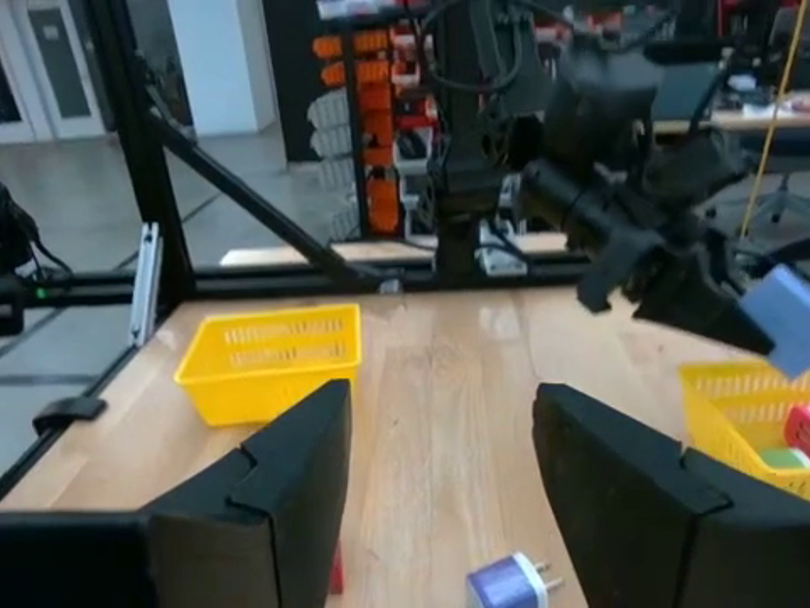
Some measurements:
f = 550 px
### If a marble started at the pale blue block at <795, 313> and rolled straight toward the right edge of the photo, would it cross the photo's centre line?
no

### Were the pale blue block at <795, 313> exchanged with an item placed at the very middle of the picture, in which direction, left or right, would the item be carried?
right

